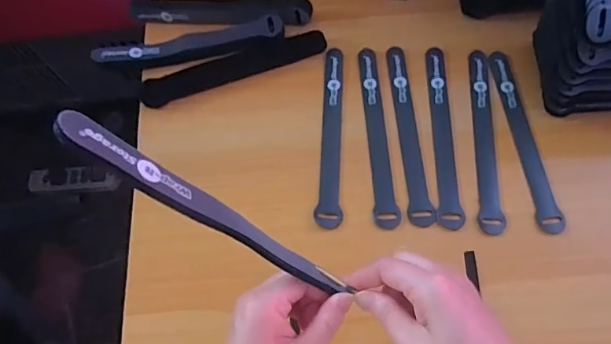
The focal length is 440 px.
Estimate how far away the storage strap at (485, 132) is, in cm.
43.0
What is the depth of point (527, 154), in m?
0.454
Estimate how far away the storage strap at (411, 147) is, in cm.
43.5
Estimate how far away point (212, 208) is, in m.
0.241
